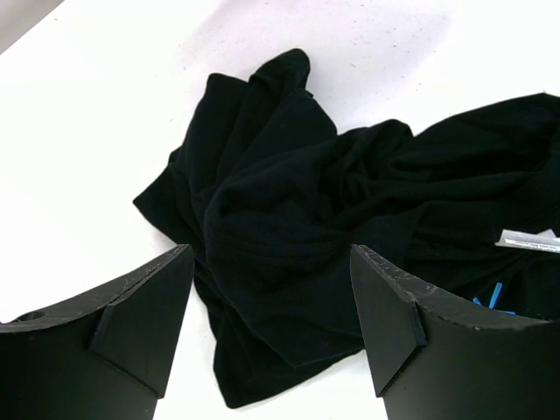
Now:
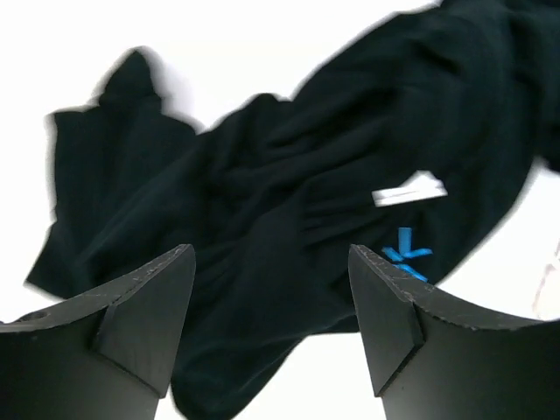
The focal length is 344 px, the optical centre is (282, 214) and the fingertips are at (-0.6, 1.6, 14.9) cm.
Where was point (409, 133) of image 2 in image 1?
[549, 189]
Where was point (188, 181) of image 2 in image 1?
[314, 166]
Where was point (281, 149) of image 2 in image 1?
[401, 172]
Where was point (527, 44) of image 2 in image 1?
out of view
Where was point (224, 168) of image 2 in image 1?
[345, 169]
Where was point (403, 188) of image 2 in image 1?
[533, 236]
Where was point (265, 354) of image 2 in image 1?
[332, 343]
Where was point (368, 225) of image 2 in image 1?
[473, 262]
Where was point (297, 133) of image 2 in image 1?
[420, 164]
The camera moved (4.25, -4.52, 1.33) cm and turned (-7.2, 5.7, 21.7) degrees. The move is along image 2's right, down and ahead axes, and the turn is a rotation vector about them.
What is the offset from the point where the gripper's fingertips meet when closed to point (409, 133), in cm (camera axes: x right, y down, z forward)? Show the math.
In image 1: (549, 189)
Lens distortion: small
Without the rotation = (549, 189) rotated by (7.2, -5.7, -21.7) degrees = (472, 61)
Shift in y = 61 - 133 = -72 px
Pixels from centre = 61 - 214 = -153 px
Depth = (focal length · move down - pixels from centre · move ahead) / shift = (344 · (-4.52) - (-153) · 1.33) / (-72) = (-1554.88 - (-203.49)) / (-72) = -1351.39 / (-72) = 18.8 cm
Right of the camera = (x - centre x) · depth / focal length = (409 - 282) · 18.8 / 344 = 6.9 cm
Down from the camera = (y - centre y) · depth / focal length = (133 - 214) · 18.8 / 344 = -4.4 cm
From the fingertips = (right, down, depth) - fingertips = (6.9, -4.4, 18.8) - (-0.6, 1.6, 14.9) = (7.5, -6.0, 3.9) cm
Between the fingers? no
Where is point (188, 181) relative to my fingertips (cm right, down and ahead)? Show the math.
In image 1: (314, 166)
Lens distortion: small
Without the rotation = (314, 166) rotated by (7.2, -5.7, -21.7) degrees = (252, 120)
Shift in x = 252 - 188 = 64 px
Pixels from centre = 252 - 282 = -30 px
Depth = (focal length · move right - pixels from centre · move ahead) / shift = (344 · 4.25 - (-30) · 1.33) / 64 = (1462 - (-39.9)) / 64 = 1501.9 / 64 = 23.5 cm
Right of the camera = (x - centre x) · depth / focal length = (188 - 282) · 23.5 / 344 = -6.4 cm
Down from the camera = (y - centre y) · depth / focal length = (181 - 214) · 23.5 / 344 = -2.3 cm
From the fingertips = (right, down, depth) - fingertips = (-6.4, -2.3, 23.5) - (-0.6, 1.6, 14.9) = (-5.8, -3.9, 8.6) cm
Between the fingers? no
